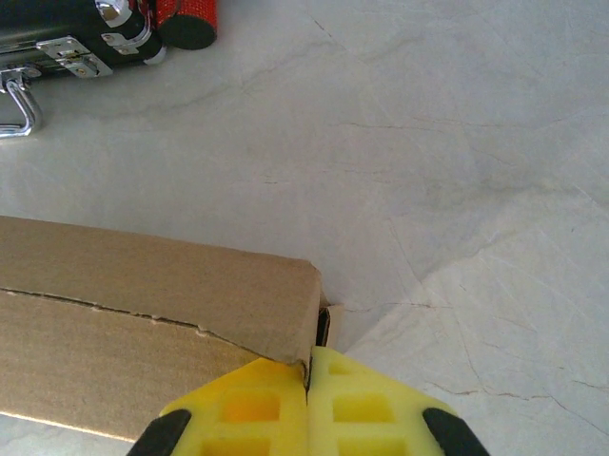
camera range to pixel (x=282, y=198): 24.7 centimetres.
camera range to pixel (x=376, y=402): 7.0 centimetres.
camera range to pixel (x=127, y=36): 22.8 centimetres.
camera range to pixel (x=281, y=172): 24.9 centimetres.
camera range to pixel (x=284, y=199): 24.7 centimetres.
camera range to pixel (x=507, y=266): 22.2 centimetres.
